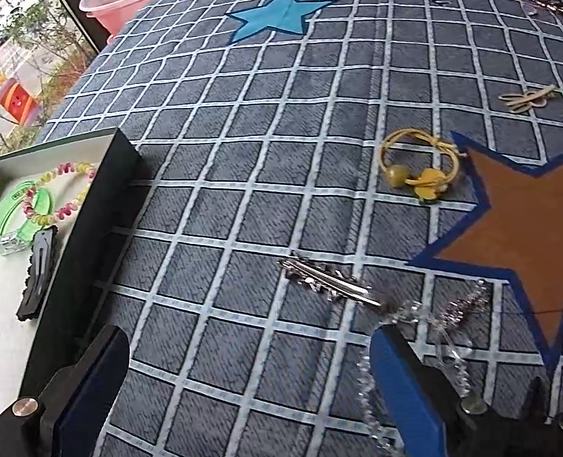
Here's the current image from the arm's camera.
What distance is pixel <520, 426> from the camera at? Roughly is fine.
Answer:
~65 millimetres
Compute the depth of pixel <322, 327> in camera coordinates. Roughly is fine.
Answer:
~182 millimetres
Which one is closer up, pixel <493, 238> or pixel <413, 172>?
Answer:
pixel <493, 238>
How far away from the viewer does pixel <321, 97> sit? Roughly is fine.
Answer:
~271 millimetres
